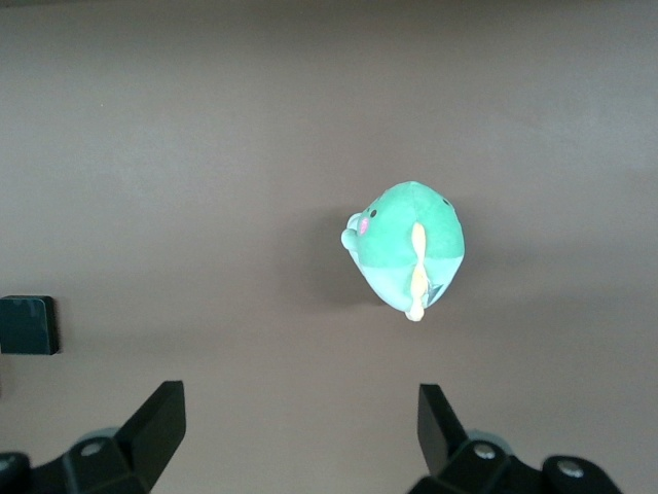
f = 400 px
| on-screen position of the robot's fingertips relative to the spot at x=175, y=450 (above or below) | above |
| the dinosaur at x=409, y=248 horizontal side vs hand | right |
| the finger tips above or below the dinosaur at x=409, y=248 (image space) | below |
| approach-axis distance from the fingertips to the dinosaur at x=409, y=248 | 19.8 cm |
